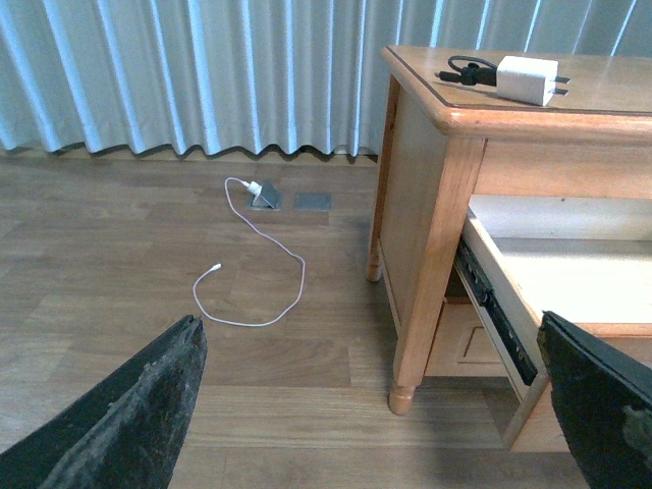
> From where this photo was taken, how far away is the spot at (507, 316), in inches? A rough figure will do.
About 14 inches
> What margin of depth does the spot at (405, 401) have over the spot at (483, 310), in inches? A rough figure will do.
About 10 inches
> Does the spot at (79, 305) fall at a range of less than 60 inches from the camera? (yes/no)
Yes
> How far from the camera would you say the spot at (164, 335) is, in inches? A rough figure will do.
About 3 inches
